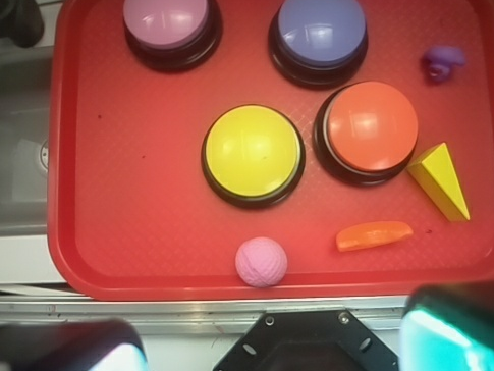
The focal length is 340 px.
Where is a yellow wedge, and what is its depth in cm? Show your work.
Pixel: (441, 178)
Edge pixels: (424, 192), (459, 180)
Apparent span = √((459 - 424)² + (192 - 180)²) = 37 px
Real span ≈ 2.9 cm
Distance from the camera = focal length × real span / apparent span = 340 × 2.9 / 37 = 26.6 cm
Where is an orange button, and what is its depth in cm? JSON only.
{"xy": [371, 129], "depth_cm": 25.8}
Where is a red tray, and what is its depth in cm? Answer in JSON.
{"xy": [130, 247], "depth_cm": 28.5}
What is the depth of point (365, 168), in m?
0.26
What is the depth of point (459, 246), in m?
0.29
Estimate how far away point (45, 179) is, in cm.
28.9
